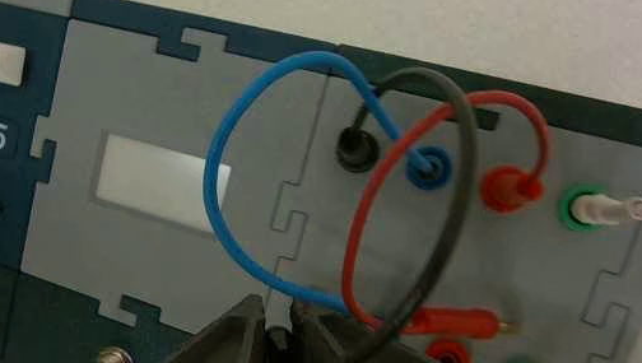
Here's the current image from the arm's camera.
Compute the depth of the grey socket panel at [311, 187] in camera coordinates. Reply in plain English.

Depth: 18.0 cm.

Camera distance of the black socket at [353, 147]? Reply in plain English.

About 17.5 cm from the camera.

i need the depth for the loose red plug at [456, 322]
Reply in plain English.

Maybe 15.9 cm.

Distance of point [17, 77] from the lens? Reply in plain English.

Approximately 18.8 cm.

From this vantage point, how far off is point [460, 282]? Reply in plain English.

It's about 17.4 cm away.

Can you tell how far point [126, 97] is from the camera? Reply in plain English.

It's 18.8 cm away.

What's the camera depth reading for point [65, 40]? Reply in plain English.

It's about 19.1 cm away.

